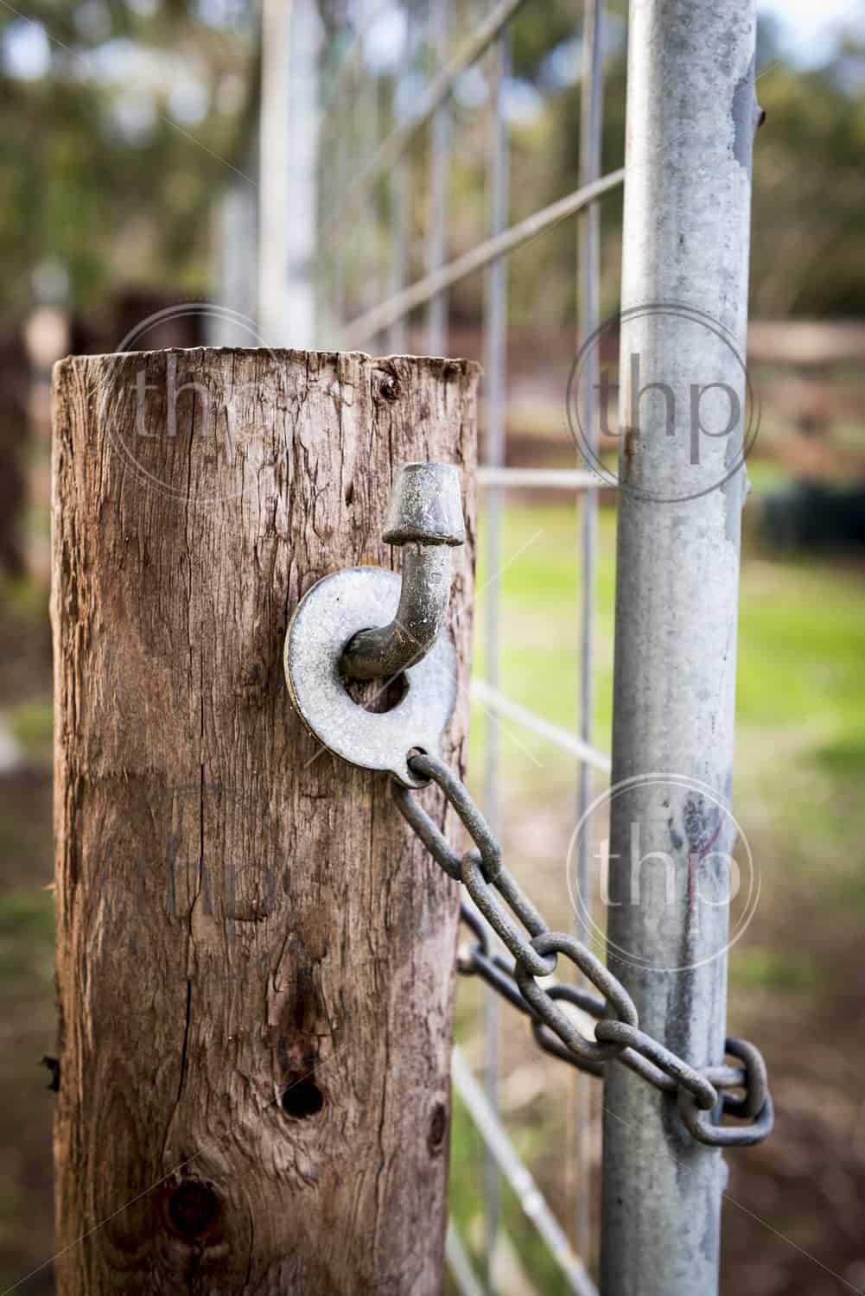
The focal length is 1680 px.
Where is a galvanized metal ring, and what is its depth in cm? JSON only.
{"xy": [329, 689], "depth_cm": 53.6}
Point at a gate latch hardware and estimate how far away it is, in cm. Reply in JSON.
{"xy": [378, 645], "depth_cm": 52.8}
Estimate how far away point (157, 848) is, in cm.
55.0
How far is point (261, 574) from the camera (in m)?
0.54
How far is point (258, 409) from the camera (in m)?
0.54
